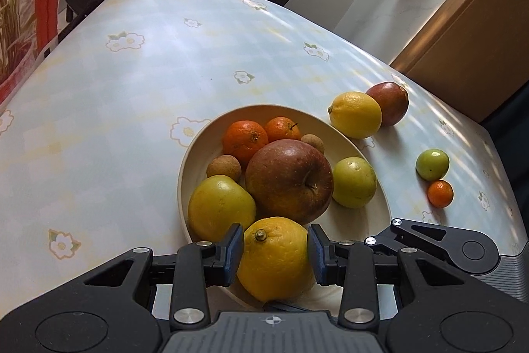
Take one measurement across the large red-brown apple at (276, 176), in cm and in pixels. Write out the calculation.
Real span ≈ 6.4 cm
Endpoints: (246, 169), (332, 190)
Span in pixels = √((332 − 246)² + (190 − 169)²) = 89 px
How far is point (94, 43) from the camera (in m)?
0.26
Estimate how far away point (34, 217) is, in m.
0.16
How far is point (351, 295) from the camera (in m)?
0.07
